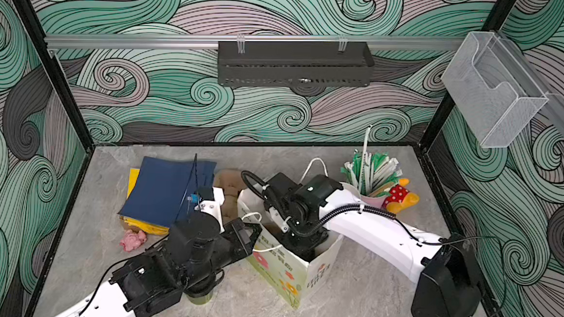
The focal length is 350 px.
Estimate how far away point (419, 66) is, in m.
1.05
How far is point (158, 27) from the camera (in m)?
0.95
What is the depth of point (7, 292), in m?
0.85
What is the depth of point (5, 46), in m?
0.84
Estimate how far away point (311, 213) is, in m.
0.60
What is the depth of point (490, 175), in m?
0.96
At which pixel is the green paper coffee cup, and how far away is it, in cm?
(206, 298), 84.6 cm
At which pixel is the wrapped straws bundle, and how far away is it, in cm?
(371, 173), 93.7 cm
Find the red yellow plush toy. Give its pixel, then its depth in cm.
(400, 198), 102.2 cm
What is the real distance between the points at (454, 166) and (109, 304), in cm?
108.2
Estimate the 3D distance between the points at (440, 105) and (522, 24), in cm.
32.6
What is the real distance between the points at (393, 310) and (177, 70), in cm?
88.2
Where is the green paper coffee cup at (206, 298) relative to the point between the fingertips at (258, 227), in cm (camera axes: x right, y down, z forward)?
-11.7, 19.4, 14.8
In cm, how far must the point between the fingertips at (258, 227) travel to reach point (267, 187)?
8.2
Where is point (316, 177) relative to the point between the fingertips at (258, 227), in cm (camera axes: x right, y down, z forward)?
10.0, -9.8, -6.2
